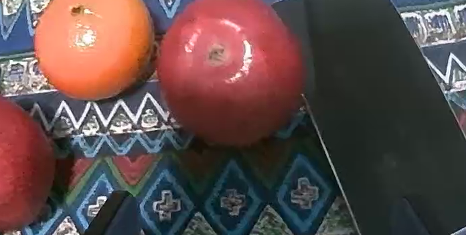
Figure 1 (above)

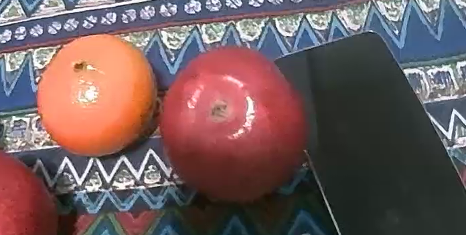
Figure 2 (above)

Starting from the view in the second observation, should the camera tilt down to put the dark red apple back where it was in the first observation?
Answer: yes
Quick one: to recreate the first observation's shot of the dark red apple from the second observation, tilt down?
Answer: yes
